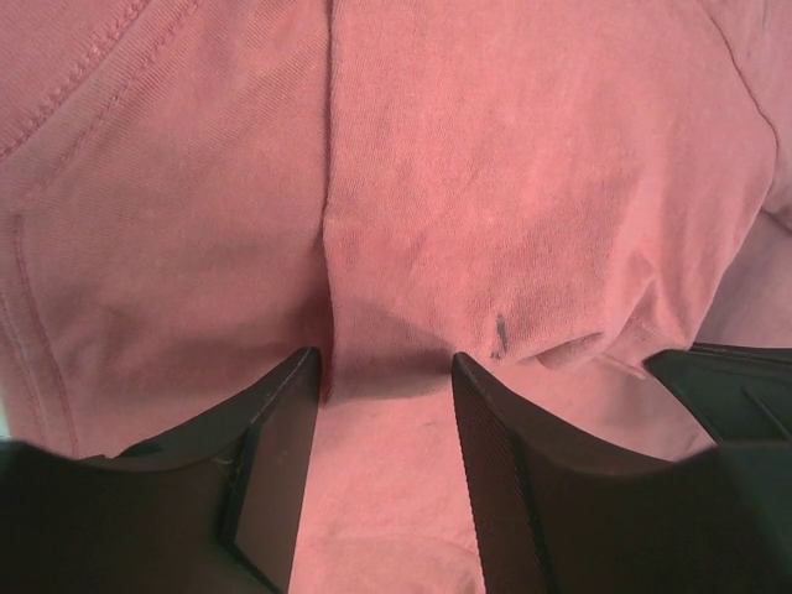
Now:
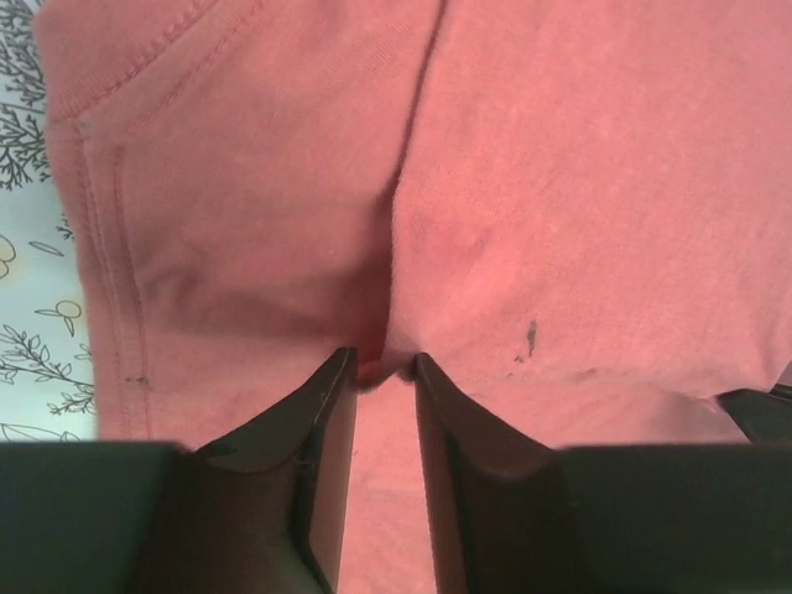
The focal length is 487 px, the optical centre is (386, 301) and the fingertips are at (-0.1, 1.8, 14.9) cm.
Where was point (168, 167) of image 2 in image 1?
[72, 230]
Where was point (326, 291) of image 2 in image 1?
[264, 334]
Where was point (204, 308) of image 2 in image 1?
[133, 373]
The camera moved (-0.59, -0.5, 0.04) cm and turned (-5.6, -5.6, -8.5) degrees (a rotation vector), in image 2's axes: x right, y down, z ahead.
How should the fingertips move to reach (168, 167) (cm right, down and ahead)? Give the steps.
Same point in image 1: (72, 230)
Lens distortion: small
With the camera's turn undone = (72, 230) rotated by (5.6, 5.6, 8.5) degrees = (146, 145)
Disparity in x = 146 − 168 = -22 px
Pixels from centre = 146 − 386 = -240 px
Depth = (focal length × move right − pixels from centre × move ahead) / disparity = (487 × (-0.59) − (-240) × 0.04) / (-22) = (-287.33 − (-9.6)) / (-22) = -277.73 / (-22) = 12.6 cm
Right of the camera = (x − centre x) × depth / focal length = (168 − 386) × 12.6 / 487 = -5.6 cm
Down from the camera = (y − centre y) × depth / focal length = (167 − 301) × 12.6 / 487 = -3.5 cm
Offset = (right, down, depth) − fingertips = (-5.6, -3.5, 12.6) − (-0.1, 1.8, 14.9) = (-5.5, -5.3, -2.3) cm
Between the fingers? no
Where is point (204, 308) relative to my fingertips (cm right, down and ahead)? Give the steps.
Same point in image 1: (133, 373)
Lens distortion: small, but there's too little parallax to triangulate reliably
Depth ≈ 14.5 cm
Right of the camera = (x − centre x) × depth / focal length = (204 − 386) × 14.5 / 487 = -5.4 cm
Down from the camera = (y − centre y) × depth / focal length = (308 − 301) × 14.5 / 487 = 0.2 cm
Offset = (right, down, depth) − fingertips = (-5.4, 0.2, 14.5) − (-0.1, 1.8, 14.9) = (-5.3, -1.6, -0.4) cm
Between the fingers? no
